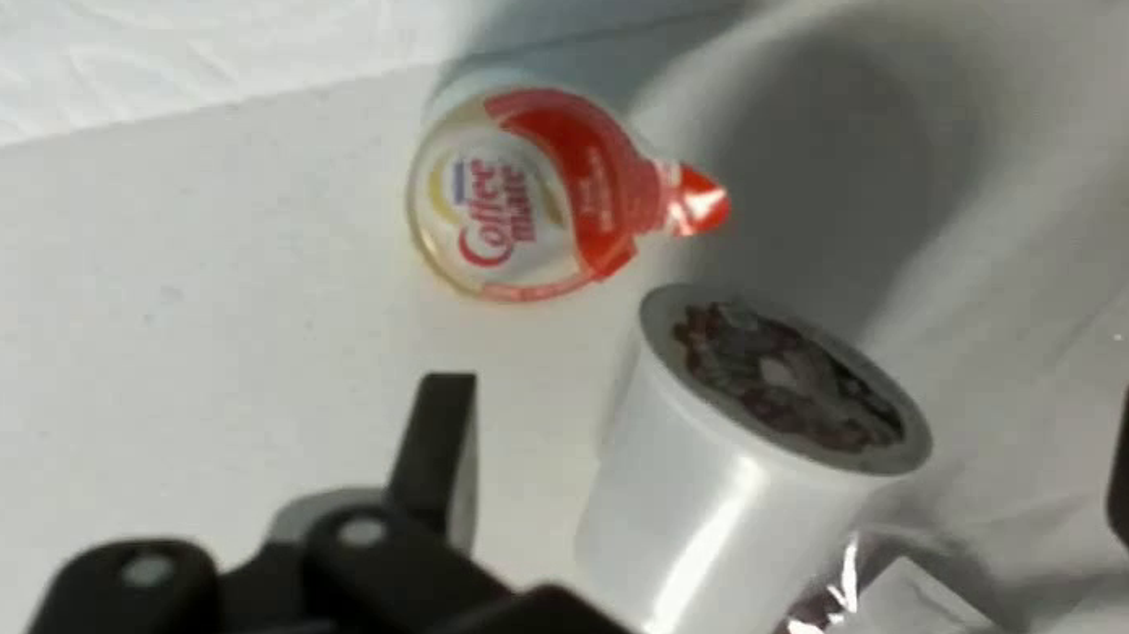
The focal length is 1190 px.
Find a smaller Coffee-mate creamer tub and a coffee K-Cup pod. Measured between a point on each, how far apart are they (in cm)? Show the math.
Smaller Coffee-mate creamer tub: pixel (539, 193), depth ~ 16.8 cm
Coffee K-Cup pod: pixel (743, 471), depth ~ 16.8 cm
Gap across the image ~ 4.9 cm
Depth gap = 16.8 - 16.8 = 0.0 cm
Distance = sqrt(gap across the image**2 + depth gap**2) = sqrt(4.9**2 + 0.0**2) = 4.9 cm
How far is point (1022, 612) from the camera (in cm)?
23.9
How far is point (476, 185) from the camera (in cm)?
16.6
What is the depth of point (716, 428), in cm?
16.6
